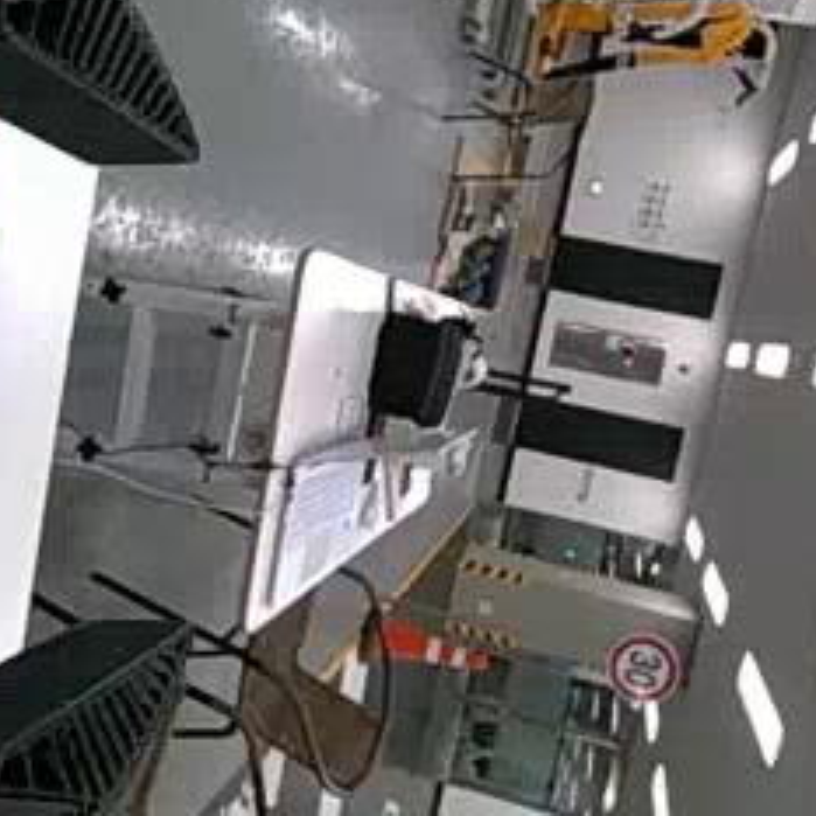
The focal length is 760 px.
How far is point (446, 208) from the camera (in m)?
4.593
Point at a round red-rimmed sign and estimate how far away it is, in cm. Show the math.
Position in the image: (642, 656)
Edges: (611, 668), (681, 668)
Span in the image = 681 - 611 = 70 px
True span ≈ 44.0 cm
Depth = focal length · true span / span in the image = 760 · 44.0 / 70 = 477.7 cm
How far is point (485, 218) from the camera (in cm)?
530.9
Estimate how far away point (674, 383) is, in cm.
1022.5
